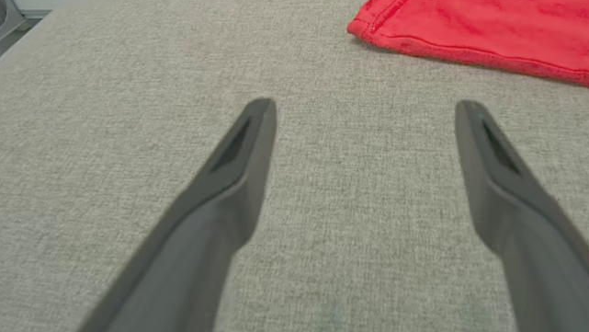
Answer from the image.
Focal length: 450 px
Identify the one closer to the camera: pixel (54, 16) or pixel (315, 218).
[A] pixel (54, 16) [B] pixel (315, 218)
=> [B]
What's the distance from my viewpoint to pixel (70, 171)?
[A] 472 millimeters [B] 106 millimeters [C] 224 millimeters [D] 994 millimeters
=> [C]
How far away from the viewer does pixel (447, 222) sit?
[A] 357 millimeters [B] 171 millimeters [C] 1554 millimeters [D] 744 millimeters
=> [B]
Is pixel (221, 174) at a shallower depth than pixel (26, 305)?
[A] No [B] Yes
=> [B]
